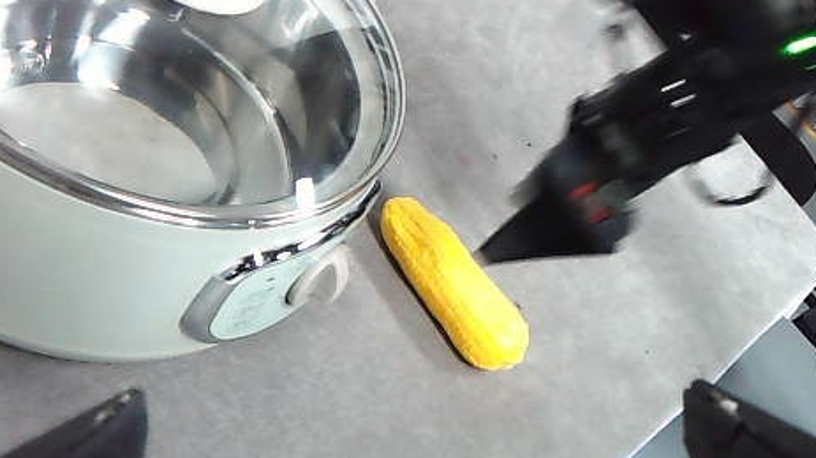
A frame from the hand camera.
(1) Keeping the stubby yellow corn cob where it is, which way must the pot at 124,108 be moved to reach it, right or left?
Solution: Right
(2) Moving the stubby yellow corn cob horizontally to reach the lid: right or left?
Solution: Left
(3) Is the stubby yellow corn cob wider than 0.68 in in width? (Y/N)
Solution: Y
